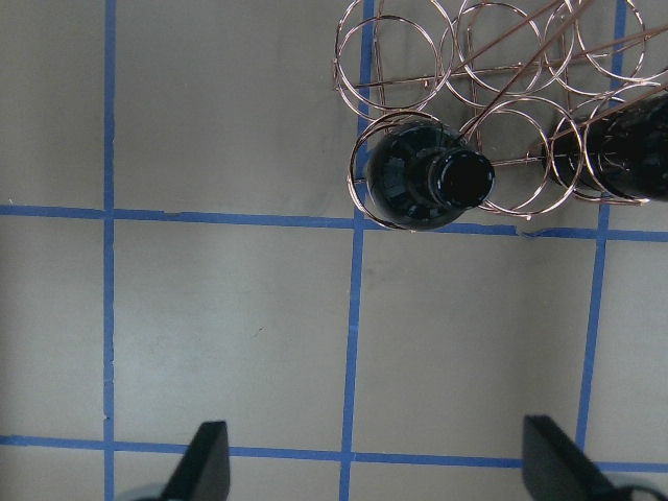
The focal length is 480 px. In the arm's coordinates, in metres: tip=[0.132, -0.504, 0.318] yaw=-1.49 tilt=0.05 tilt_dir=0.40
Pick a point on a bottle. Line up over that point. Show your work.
Bottle: at (407, 157)
Going straight down, the gripper lands at: (354, 294)
Gap right in the picture ≈ 0.031 m
Gap up in the picture ≈ 0.109 m
Picture right, in the arm's axes = (cos(yaw), sin(yaw)) = (cos(-1.49), sin(-1.49)) = (0.081, -0.997)
Picture up, in the arm's axes = (-sin(yaw), cos(yaw)) = (0.997, 0.081)
Move = gap right × picture right + gap up × picture up = 0.031 × (0.081, -0.997) + 0.109 × (0.997, 0.081) = (0.111, -0.022) m
Target = tip + move = (0.132, -0.504) + (0.111, -0.022) = (0.243, -0.526) m
Distance to move = √(0.111² + (-0.022)²) = 0.113 m
Lined up already (within 0.02 m)? 0.113 ≥ 0.02, so no
